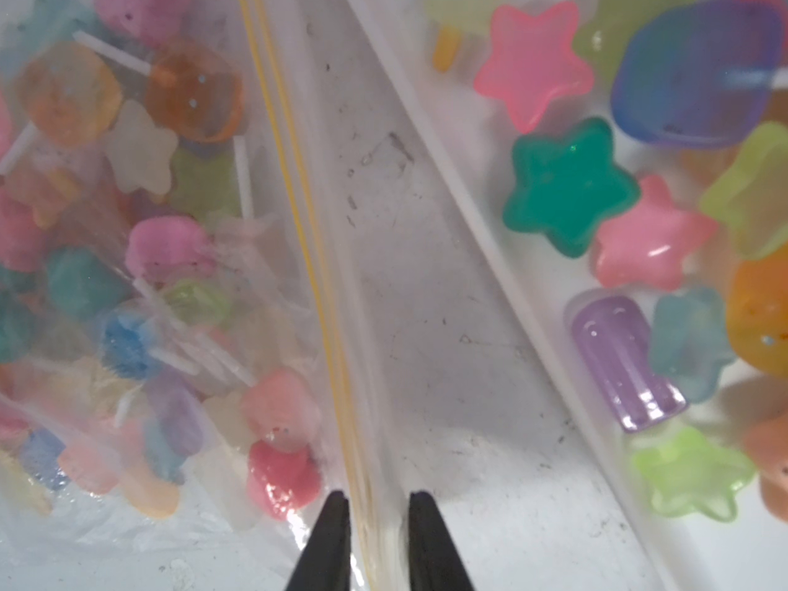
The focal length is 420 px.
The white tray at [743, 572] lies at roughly 9.5 cm from the camera.
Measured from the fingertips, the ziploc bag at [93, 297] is 10.0 cm away.
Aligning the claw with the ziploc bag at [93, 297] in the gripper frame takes 8.5 cm left and 2.8 cm up.
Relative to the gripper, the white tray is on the right.
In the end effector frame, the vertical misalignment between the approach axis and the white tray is 1.1 cm down.
